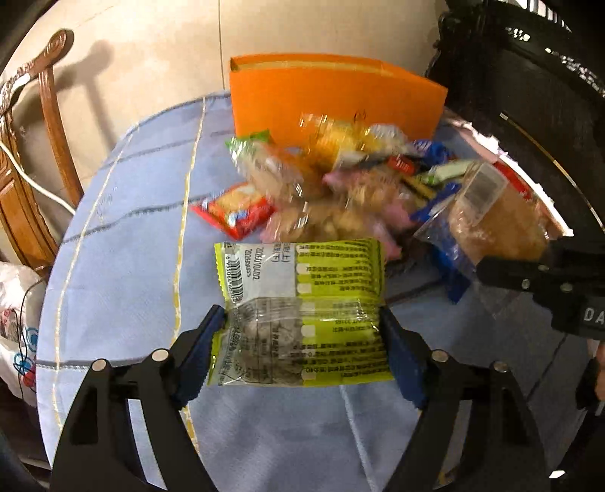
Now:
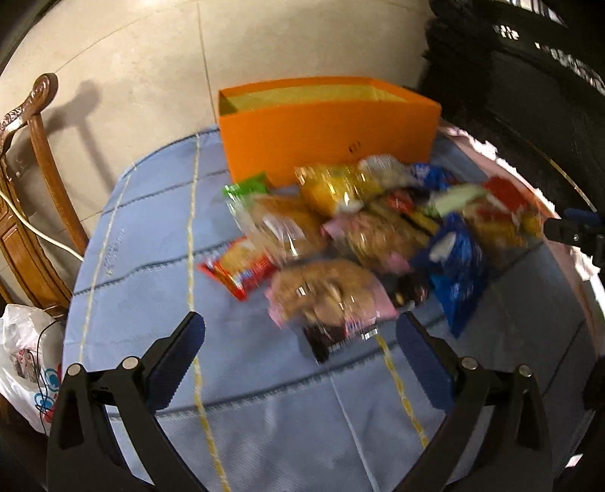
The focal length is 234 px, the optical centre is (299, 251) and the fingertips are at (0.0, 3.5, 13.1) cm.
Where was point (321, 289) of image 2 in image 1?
[318, 224]
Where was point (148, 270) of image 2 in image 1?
[141, 215]
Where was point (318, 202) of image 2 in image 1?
[321, 152]
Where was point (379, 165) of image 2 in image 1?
[383, 130]
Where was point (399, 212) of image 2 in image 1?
[399, 177]
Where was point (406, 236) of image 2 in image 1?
[405, 195]
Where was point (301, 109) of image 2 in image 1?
[310, 71]
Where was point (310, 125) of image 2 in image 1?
[318, 87]
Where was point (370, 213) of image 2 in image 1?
[371, 172]
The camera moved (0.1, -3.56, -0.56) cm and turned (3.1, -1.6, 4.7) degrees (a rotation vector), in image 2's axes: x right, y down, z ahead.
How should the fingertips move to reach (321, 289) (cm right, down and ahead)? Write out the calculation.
Same point in image 1: (318, 224)
Lens distortion: small
Without the rotation = (318, 224) rotated by (-3.1, 1.6, -4.7) degrees = (323, 235)
Shift in y = 235 - 289 = -54 px
Pixels from centre = 235 - 251 = -16 px
Depth = (focal length * move down - pixels from centre * move ahead) / shift = (234 * (-3.56) - (-16) * (-0.56)) / (-54) = (-833.04 - 8.96) / (-54) = -842 / (-54) = 15.6 cm
Right of the camera = (x - centre x) * depth / focal length = (321 - 299) * 15.6 / 234 = 1.5 cm
Down from the camera = (y - centre y) * depth / focal length = (289 - 251) * 15.6 / 234 = 2.5 cm
From the fingertips = (right, down, depth) - fingertips = (1.5, 2.5, 15.6) - (0.0, 3.5, 13.1) = (1.5, -1.0, 2.5) cm
Between the fingers? no
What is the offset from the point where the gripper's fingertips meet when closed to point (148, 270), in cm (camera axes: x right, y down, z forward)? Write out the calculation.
Same point in image 1: (141, 215)
Lens distortion: too large to triangulate
Depth by eye: about 22.9 cm
Right of the camera: about -17.6 cm
Down from the camera: about 2.2 cm
From the fingertips = (right, down, depth) - fingertips = (-17.6, 2.2, 22.9) - (0.0, 3.5, 13.1) = (-17.6, -1.3, 9.8) cm
Between the fingers? no
